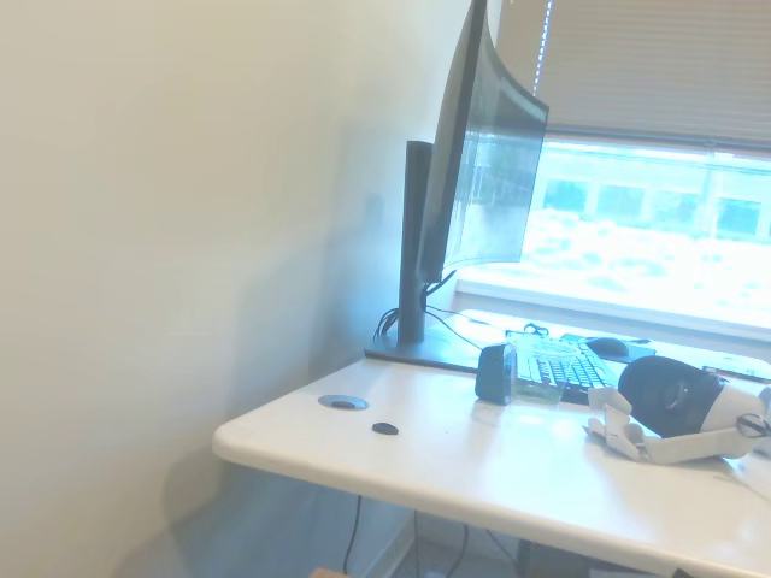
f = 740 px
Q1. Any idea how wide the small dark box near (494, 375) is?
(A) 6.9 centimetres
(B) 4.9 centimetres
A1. (B) 4.9 centimetres

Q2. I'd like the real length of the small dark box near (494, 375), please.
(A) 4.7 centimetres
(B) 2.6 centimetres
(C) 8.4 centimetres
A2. (C) 8.4 centimetres

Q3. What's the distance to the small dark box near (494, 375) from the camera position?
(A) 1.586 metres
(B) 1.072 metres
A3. (B) 1.072 metres

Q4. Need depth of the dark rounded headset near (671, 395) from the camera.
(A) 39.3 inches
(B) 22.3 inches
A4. (A) 39.3 inches

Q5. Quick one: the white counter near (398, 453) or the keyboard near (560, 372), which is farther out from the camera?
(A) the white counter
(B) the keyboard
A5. (B) the keyboard

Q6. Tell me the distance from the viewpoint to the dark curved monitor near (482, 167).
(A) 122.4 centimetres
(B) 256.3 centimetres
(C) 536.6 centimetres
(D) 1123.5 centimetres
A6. (A) 122.4 centimetres

